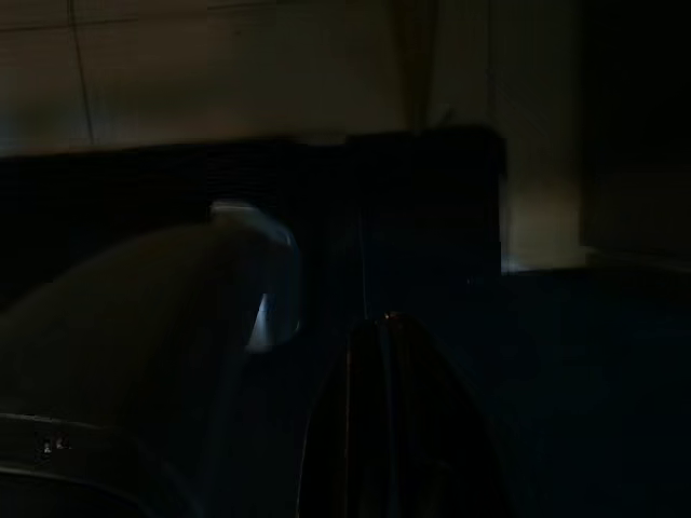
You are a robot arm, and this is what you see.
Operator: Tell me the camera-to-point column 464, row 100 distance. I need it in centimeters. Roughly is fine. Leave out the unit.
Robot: 59
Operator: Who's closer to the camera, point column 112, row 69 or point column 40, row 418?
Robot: point column 40, row 418
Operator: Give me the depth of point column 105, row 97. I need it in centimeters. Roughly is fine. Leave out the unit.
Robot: 62
